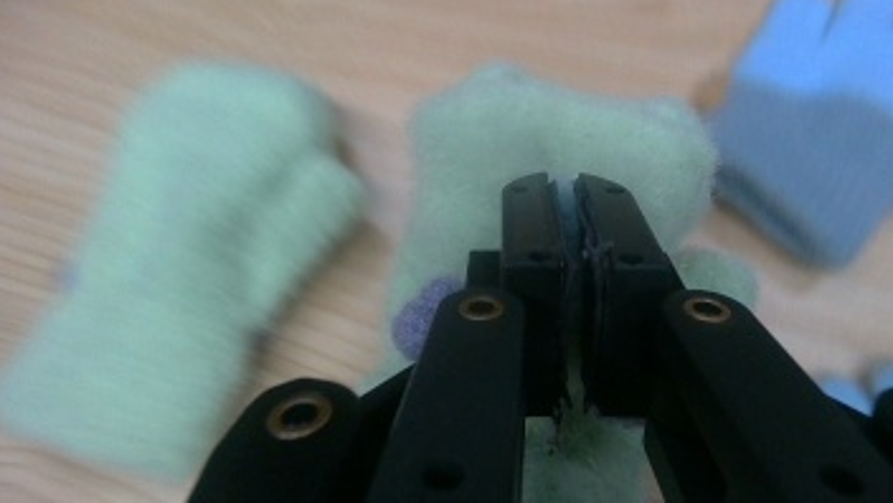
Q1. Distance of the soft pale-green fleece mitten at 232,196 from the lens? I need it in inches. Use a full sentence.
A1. The soft pale-green fleece mitten at 232,196 sits 5.8 inches from the camera.

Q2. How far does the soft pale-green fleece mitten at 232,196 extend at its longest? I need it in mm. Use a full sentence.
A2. Measured along its longest side, the soft pale-green fleece mitten at 232,196 is about 109 millimetres.

